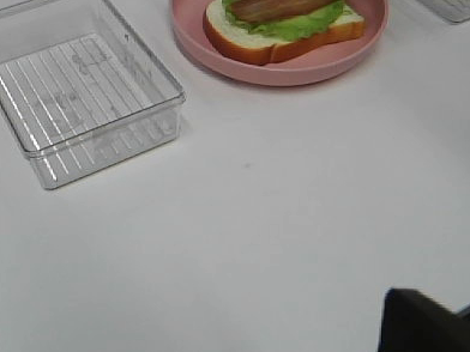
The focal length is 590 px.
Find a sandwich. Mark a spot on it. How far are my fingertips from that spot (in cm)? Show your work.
Where the fingertips would meet: pixel (180, 335), depth ≈ 12.1 cm
Sandwich: pixel (281, 13), depth ≈ 55.3 cm
Ahead = object depth − fingertip depth = 55.3 − 12.1 = 43.2 cm
Right of the fingertips ≈ 9.3 cm
Down from the fingertips ≈ -18.7 cm
Total distance = √(ahead² + right² + down²) = √(43.2² + 9.3² + (-18.7)²) = 48.0 cm
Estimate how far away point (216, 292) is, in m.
0.40
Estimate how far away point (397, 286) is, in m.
0.40
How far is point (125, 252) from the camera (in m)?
0.43
